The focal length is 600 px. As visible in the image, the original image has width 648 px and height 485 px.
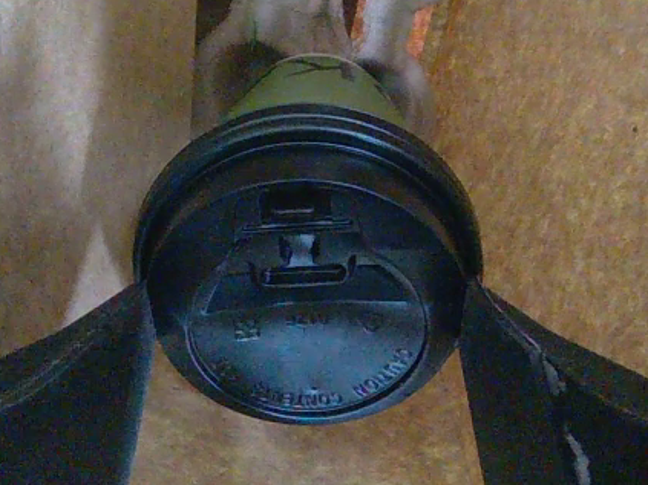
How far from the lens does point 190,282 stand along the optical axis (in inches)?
5.41

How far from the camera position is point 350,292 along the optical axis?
0.449ft

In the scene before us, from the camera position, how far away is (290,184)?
0.422ft

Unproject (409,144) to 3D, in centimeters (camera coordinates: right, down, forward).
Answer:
(2.0, -2.3, 13.9)

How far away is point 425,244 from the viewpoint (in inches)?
5.28

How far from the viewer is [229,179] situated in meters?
0.132

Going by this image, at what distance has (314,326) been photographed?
5.08 inches

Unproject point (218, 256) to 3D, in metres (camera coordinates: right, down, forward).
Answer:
(-0.024, 0.003, 0.134)

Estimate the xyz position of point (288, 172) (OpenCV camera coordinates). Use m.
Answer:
(-0.008, -0.015, 0.130)

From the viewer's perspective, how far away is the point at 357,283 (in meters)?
0.135

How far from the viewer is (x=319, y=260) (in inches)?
5.26

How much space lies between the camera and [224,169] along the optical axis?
13.5cm

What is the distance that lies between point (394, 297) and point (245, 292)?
34mm
